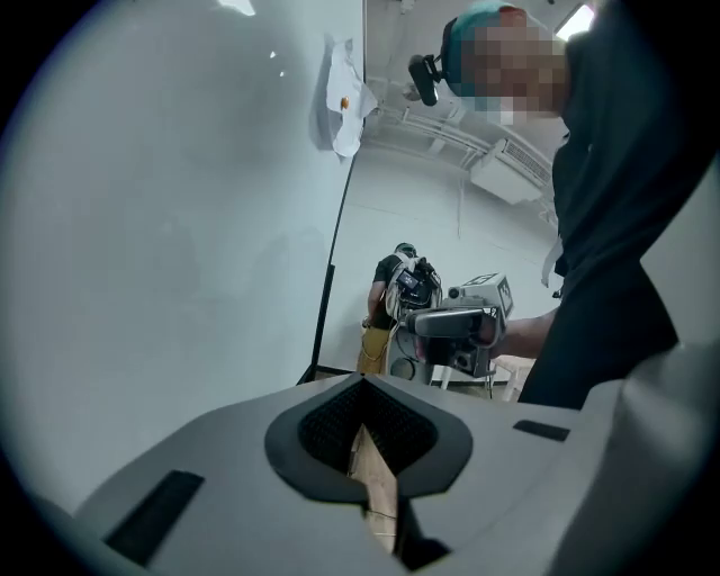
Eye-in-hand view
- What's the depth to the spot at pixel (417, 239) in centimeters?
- In this image, the depth of the spot at pixel (417, 239) is roughly 199 cm.
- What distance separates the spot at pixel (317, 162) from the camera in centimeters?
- The depth of the spot at pixel (317, 162) is 25 cm.
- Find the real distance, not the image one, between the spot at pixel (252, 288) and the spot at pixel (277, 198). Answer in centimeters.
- The actual distance between the spot at pixel (252, 288) and the spot at pixel (277, 198) is close to 11 cm.
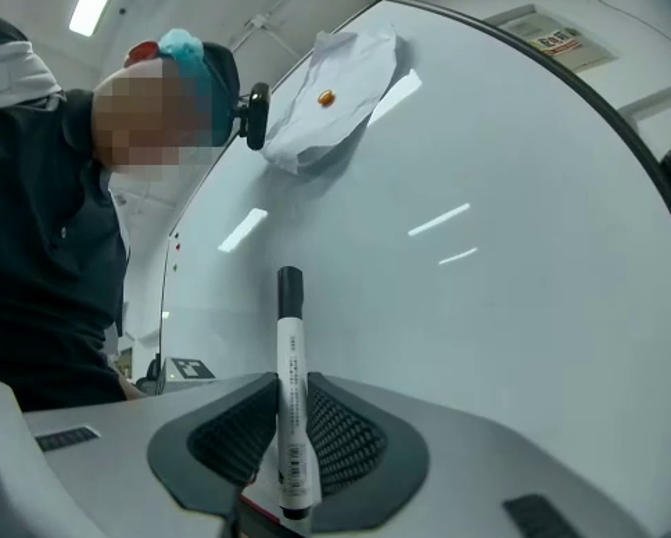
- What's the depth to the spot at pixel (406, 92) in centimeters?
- In this image, the depth of the spot at pixel (406, 92) is roughly 22 cm.
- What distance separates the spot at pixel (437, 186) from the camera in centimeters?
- The depth of the spot at pixel (437, 186) is 19 cm.
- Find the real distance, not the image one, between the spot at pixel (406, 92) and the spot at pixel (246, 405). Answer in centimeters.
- The actual distance between the spot at pixel (406, 92) and the spot at pixel (246, 405) is close to 35 cm.
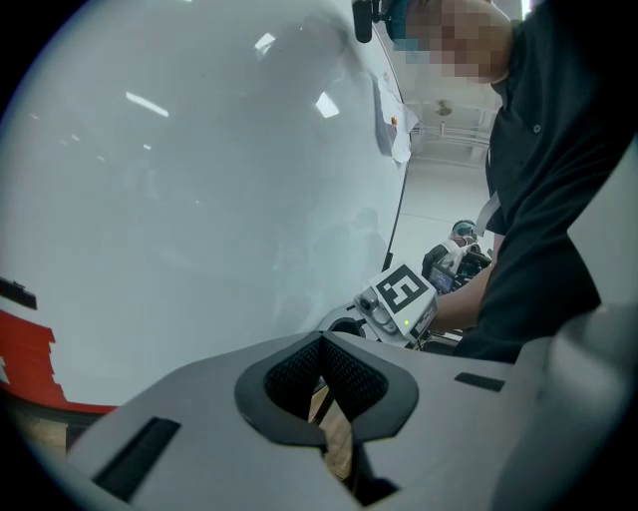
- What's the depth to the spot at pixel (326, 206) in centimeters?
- In this image, the depth of the spot at pixel (326, 206) is roughly 21 cm.
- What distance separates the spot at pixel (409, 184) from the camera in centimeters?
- The depth of the spot at pixel (409, 184) is 188 cm.
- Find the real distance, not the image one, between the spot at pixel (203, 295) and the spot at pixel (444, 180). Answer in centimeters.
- The actual distance between the spot at pixel (203, 295) and the spot at pixel (444, 180) is close to 260 cm.
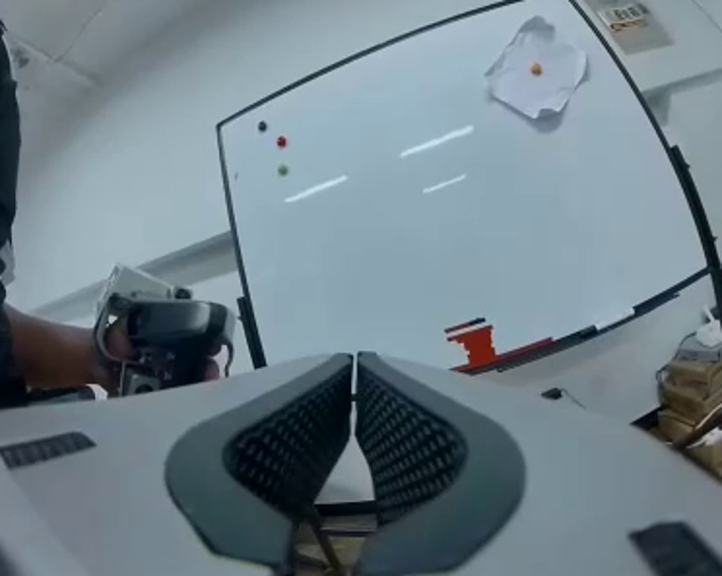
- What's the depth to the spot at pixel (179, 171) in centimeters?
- In this image, the depth of the spot at pixel (179, 171) is roughly 127 cm.
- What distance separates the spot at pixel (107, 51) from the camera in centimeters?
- The depth of the spot at pixel (107, 51) is 122 cm.
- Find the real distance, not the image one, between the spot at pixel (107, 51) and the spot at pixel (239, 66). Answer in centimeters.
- The actual distance between the spot at pixel (107, 51) and the spot at pixel (239, 66) is close to 123 cm.
